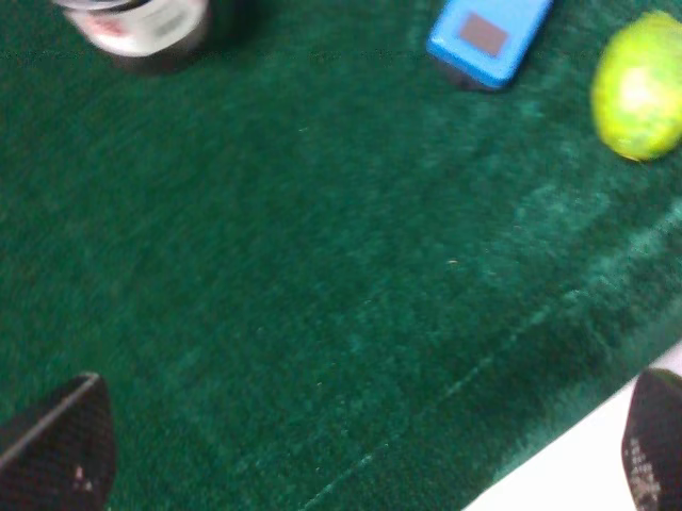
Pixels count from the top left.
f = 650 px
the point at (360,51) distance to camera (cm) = 43.5
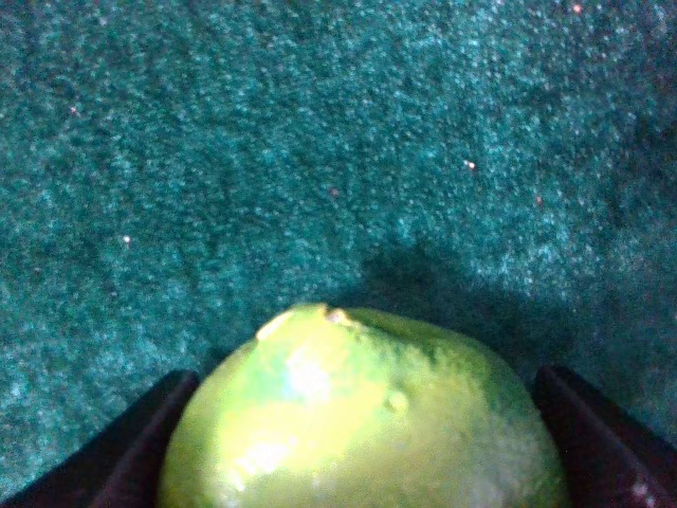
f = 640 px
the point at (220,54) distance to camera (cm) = 11.0
